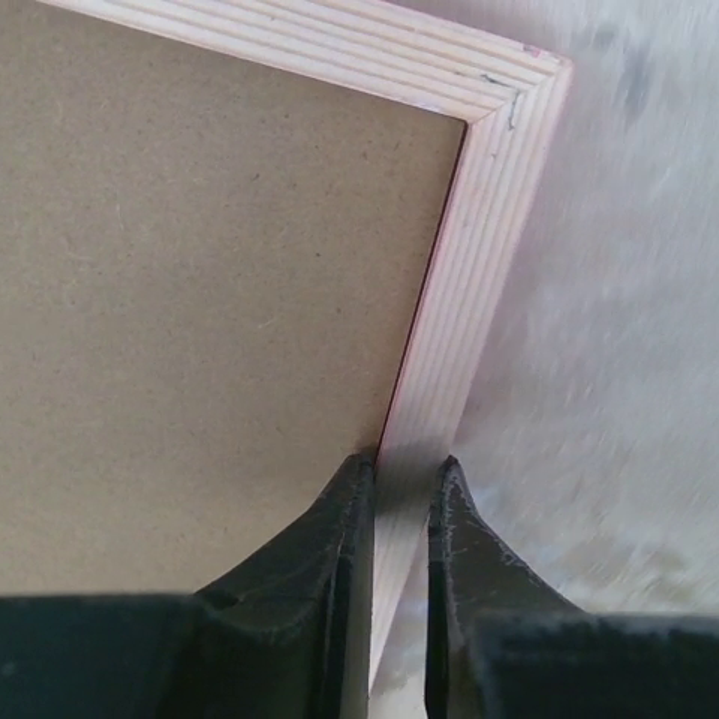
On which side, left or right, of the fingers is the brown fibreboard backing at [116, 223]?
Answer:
Left, judging by the image.
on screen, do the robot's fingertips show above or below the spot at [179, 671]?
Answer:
In the image, the robot's fingertips are above the spot at [179, 671].
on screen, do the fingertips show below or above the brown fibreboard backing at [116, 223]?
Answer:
The fingertips appear below the brown fibreboard backing at [116, 223] in the image.
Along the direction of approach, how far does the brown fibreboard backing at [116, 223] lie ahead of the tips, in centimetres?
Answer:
Close to 3.0 cm.
